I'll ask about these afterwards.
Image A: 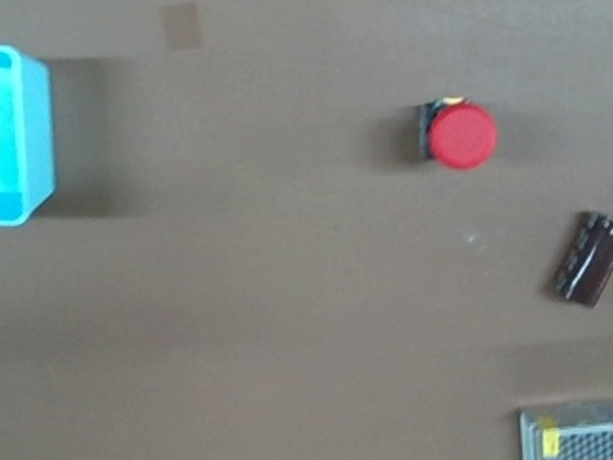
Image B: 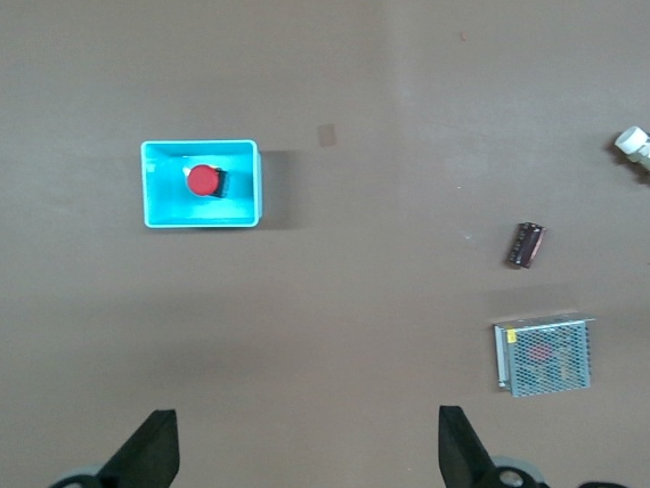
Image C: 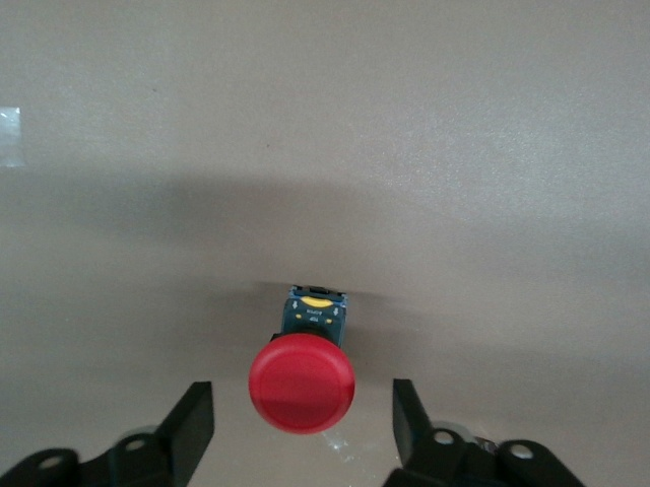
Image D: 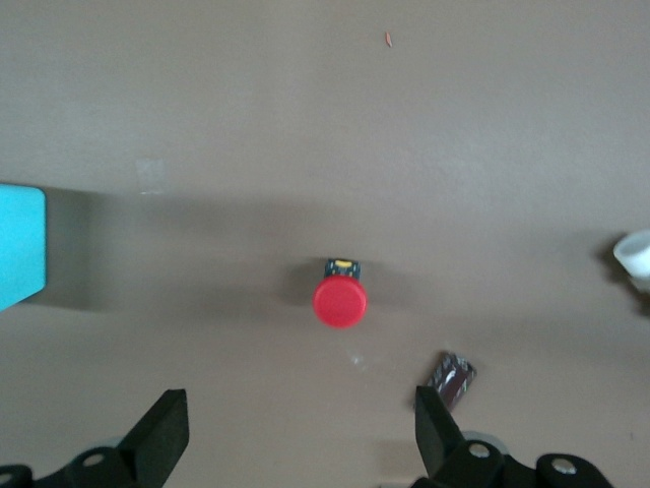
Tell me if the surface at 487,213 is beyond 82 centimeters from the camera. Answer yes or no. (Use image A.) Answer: no
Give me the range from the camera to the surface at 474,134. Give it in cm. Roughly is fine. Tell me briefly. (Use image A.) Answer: The surface at 474,134 is at a depth of 43 centimeters.
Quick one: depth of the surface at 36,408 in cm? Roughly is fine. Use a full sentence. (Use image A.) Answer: The range from the camera to the surface at 36,408 is 54 centimeters.
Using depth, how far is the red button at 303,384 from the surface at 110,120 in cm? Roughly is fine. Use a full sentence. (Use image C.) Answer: The distance separating the red button at 303,384 and the surface at 110,120 is roughly 16 centimeters.
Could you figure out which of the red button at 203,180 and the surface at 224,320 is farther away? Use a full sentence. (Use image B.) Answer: For the red button at 203,180 versus the surface at 224,320, the deeper object is the surface at 224,320.
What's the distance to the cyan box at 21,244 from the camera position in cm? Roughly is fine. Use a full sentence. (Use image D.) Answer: The cyan box at 21,244 appears at a camera distance of 32 centimeters.
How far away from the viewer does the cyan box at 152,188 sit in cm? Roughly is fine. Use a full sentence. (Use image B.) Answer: In camera coordinates, the cyan box at 152,188 has a depth of 58 centimeters.
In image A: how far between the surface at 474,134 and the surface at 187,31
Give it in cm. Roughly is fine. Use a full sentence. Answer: A string stretched from the surface at 474,134 to the surface at 187,31 would measure 20 centimeters.
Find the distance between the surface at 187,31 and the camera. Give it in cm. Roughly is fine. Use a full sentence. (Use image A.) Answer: The camera sees the surface at 187,31 at a depth of 49 centimeters.
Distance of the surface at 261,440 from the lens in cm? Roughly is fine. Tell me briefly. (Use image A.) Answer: The surface at 261,440 sits 55 centimeters from the camera.
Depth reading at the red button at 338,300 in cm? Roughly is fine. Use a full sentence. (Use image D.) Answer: Looking through the camera, the red button at 338,300 is about 28 centimeters away.
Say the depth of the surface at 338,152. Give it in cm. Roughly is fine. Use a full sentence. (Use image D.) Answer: From the lens, the surface at 338,152 is about 33 centimeters away.
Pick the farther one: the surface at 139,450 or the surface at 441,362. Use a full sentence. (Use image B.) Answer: Of the surface at 139,450 and the surface at 441,362, the one with the larger depth is the surface at 441,362.
